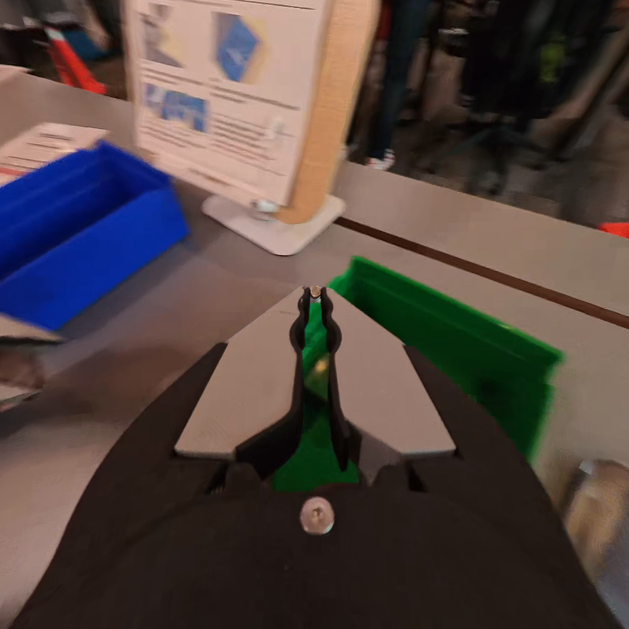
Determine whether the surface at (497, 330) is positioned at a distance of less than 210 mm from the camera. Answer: no
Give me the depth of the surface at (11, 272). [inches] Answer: roughly 19.0 in
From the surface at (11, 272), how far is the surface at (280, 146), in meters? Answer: roughly 0.507 m
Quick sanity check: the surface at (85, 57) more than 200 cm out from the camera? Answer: yes
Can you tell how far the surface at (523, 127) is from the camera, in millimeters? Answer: roughly 1637 mm
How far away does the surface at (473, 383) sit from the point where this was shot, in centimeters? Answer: roughly 32.9 cm
